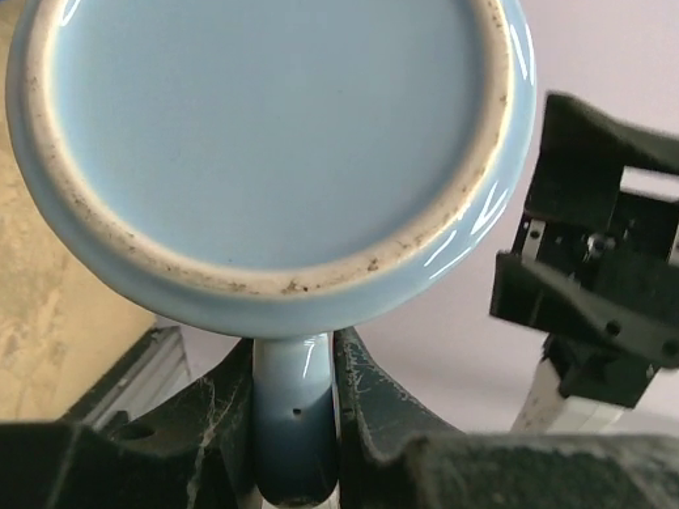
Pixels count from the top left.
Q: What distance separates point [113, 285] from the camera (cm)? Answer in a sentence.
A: Point [113, 285] appears at a camera distance of 8.8 cm.
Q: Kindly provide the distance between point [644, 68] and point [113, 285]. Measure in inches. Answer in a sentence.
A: The distance from point [644, 68] to point [113, 285] is 28.9 in.
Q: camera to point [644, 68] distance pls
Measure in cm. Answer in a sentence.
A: From where the picture was taken, point [644, 68] is about 63.6 cm away.
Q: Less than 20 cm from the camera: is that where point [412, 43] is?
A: Yep
